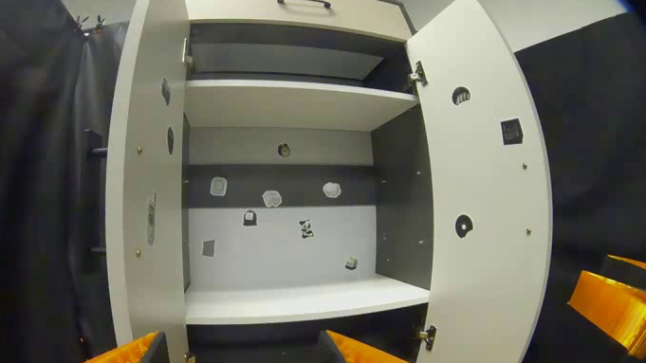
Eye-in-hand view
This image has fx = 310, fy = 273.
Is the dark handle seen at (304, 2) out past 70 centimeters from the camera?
no
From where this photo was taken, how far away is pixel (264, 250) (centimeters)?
73 centimeters
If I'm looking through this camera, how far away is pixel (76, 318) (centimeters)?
62 centimeters
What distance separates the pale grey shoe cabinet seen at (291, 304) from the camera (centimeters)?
51 centimeters
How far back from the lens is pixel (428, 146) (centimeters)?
57 centimeters
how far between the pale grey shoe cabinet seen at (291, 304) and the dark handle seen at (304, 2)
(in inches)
27 inches
